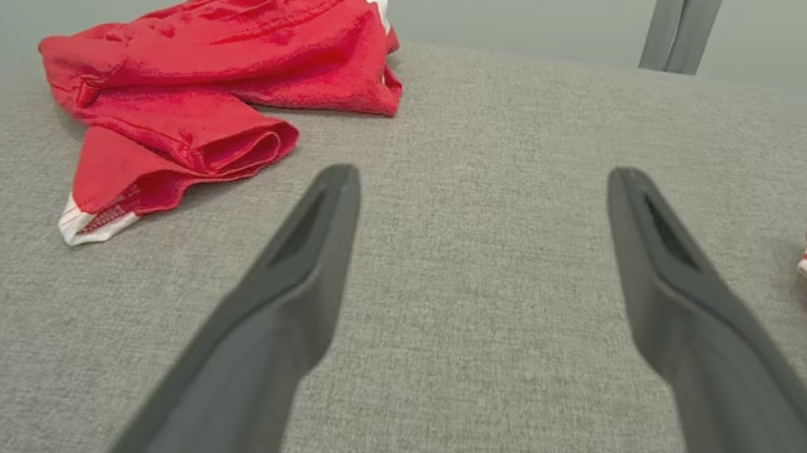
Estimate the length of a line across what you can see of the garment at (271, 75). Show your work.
True size ≈ 16.9 cm
Edge pixels: (84, 136), (395, 35)
Size in pixels = √((395 - 84)² + (136 - 35)²) = 327 px
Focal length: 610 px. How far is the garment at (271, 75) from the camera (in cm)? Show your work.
Distance = focal length · true size / size in pixels = 610 · 16.9 / 327 = 31.5 cm
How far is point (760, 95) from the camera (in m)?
0.442
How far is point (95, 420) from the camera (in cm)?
19.1
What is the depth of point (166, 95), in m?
0.314
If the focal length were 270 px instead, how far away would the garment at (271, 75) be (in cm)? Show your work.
Distance = focal length · true size / size in pixels = 270 · 16.9 / 327 = 14.0 cm
